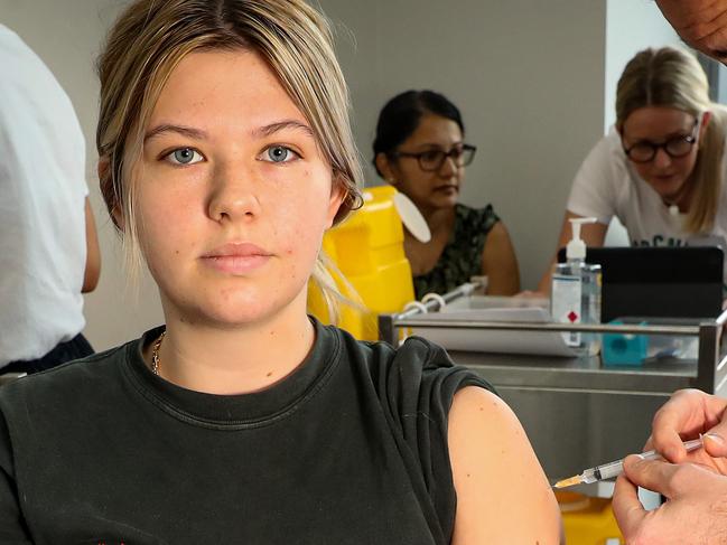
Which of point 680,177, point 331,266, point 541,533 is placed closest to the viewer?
point 541,533

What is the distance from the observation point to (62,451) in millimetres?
1062

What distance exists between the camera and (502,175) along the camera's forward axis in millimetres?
3752

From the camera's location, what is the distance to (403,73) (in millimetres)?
3773

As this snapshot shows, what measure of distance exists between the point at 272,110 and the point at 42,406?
1.30 ft

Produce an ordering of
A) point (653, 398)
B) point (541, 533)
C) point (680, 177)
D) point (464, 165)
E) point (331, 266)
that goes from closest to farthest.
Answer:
point (541, 533) < point (331, 266) < point (653, 398) < point (680, 177) < point (464, 165)

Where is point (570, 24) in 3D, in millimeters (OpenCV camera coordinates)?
(686, -823, 3455)

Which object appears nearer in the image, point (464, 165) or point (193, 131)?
point (193, 131)

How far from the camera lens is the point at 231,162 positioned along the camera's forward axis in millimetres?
1062

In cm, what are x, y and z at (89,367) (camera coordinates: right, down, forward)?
(-30, 11, 116)

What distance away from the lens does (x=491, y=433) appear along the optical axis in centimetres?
108

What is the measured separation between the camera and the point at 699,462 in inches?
44.1

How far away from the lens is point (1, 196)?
5.49ft

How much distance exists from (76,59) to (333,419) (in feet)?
6.79

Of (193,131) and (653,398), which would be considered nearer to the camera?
(193,131)

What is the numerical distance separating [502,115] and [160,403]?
2772 millimetres

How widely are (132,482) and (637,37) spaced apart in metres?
3.24

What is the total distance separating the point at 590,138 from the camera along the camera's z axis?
11.7ft

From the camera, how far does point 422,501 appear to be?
40.9 inches

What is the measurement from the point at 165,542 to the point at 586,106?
111 inches

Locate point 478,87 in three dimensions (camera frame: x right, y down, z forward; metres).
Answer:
(0.41, -0.65, 3.69)

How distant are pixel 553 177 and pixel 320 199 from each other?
8.75 feet
